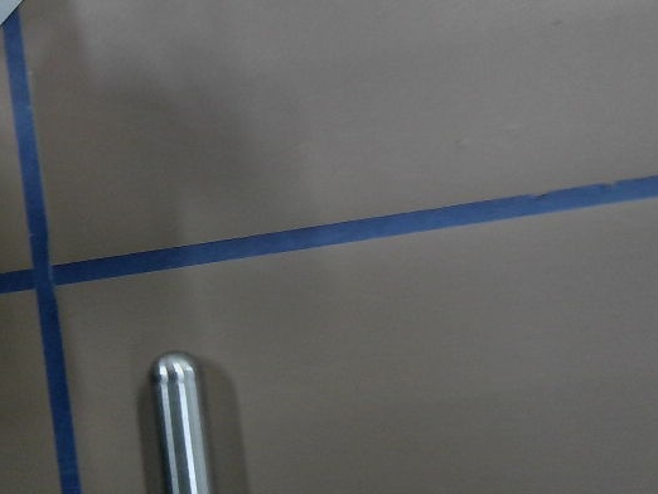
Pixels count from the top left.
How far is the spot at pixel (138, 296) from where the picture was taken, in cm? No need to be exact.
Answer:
27 cm
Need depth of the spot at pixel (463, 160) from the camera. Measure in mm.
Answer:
272 mm
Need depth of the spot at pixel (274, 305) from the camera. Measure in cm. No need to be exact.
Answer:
27 cm
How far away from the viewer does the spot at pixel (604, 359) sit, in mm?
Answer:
265 mm
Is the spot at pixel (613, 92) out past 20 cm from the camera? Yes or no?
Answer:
yes
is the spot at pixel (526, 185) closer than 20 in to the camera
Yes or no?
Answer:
yes
